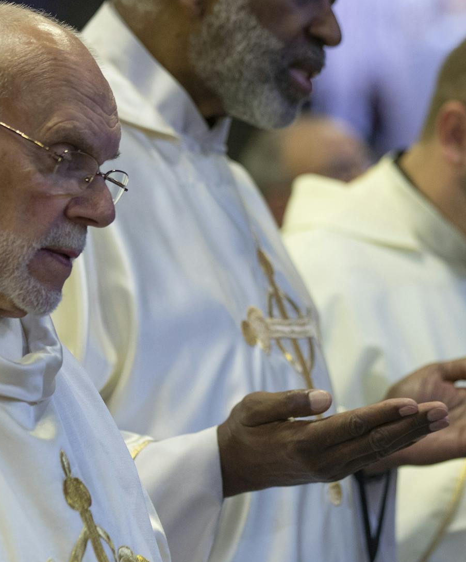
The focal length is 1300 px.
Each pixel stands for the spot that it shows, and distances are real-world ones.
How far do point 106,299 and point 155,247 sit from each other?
0.83ft

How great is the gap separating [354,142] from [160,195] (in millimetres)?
3478

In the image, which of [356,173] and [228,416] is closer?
[228,416]

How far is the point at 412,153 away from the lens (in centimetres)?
514

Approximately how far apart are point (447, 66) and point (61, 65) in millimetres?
3042

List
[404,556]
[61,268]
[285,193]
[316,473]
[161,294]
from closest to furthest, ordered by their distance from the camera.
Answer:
[61,268], [316,473], [161,294], [404,556], [285,193]

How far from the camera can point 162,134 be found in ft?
11.9

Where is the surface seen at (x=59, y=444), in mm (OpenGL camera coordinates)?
(-315, -295, -2347)

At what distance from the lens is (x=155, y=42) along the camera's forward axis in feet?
12.3

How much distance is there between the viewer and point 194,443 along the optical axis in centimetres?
300

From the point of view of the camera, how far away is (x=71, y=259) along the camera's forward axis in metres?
2.41

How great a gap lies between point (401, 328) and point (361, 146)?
2.58 m

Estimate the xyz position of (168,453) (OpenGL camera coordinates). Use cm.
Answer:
(-15, -40, -297)

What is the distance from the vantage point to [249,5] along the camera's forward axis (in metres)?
3.69

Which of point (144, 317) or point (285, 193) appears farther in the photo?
point (285, 193)

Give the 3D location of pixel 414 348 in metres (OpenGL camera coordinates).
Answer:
(0.64, -0.24, -4.57)

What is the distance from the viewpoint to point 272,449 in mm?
2838

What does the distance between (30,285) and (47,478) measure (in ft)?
1.12

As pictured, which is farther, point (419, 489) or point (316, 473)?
point (419, 489)

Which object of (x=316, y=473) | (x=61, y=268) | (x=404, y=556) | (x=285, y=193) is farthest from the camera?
(x=285, y=193)

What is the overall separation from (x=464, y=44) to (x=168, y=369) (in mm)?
2439

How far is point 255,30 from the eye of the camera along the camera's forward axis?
145 inches

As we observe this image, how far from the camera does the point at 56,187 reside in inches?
91.8
